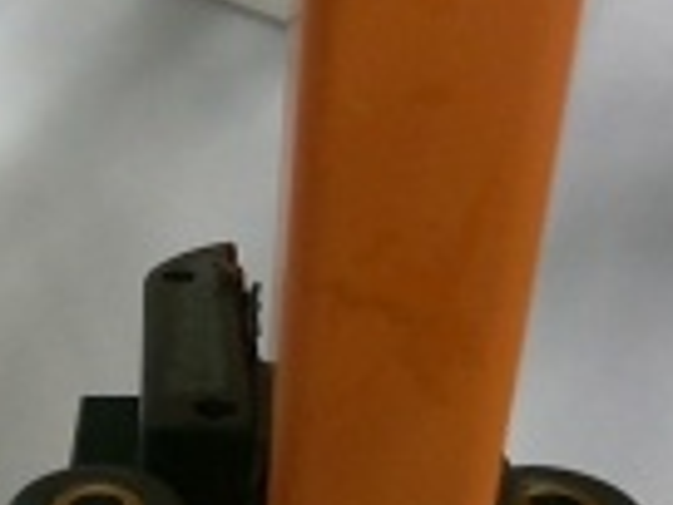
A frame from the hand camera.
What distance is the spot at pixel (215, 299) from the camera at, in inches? 4.5
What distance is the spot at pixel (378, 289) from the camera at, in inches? 2.5
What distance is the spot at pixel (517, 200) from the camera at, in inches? 2.4
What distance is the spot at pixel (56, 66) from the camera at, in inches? 11.1
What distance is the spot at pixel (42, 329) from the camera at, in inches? 9.3
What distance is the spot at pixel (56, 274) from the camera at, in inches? 9.6
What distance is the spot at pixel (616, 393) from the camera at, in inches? 10.2
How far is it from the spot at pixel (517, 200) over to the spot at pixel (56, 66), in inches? 9.5
